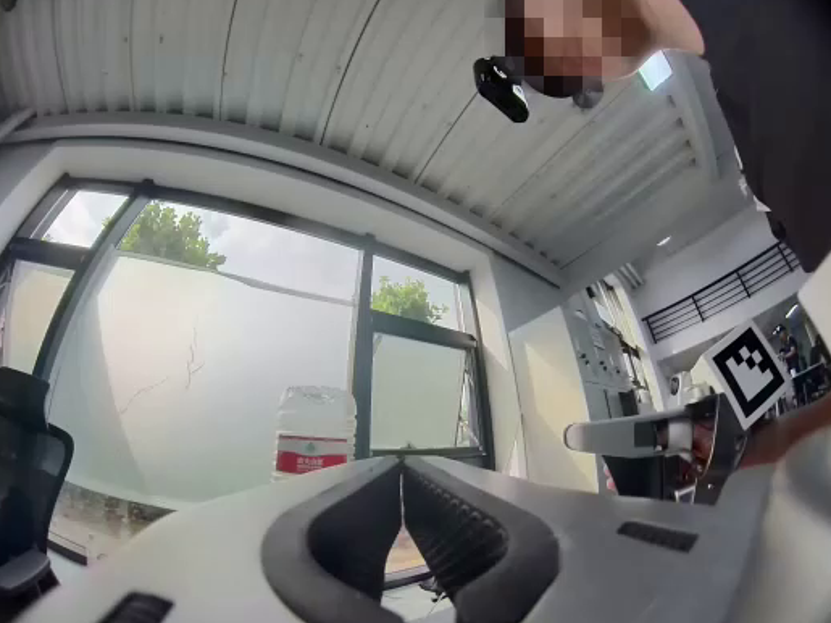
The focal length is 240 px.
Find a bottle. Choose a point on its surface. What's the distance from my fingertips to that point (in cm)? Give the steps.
Where the fingertips would meet: pixel (415, 451), depth ≈ 11.0 cm
Bottle: pixel (313, 431), depth ≈ 61.0 cm
Ahead = object depth - fingertip depth = 61.0 - 11.0 = 50.0 cm
Right of the fingertips ≈ -23.4 cm
Down from the fingertips ≈ 19.4 cm
Straight-line distance = √(ahead² + right² + down²) = √(50.0² + (-23.4)² + 19.4²) = 58.5 cm
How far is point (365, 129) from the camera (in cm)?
125.5
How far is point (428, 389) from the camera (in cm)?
153.7
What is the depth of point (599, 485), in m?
0.846
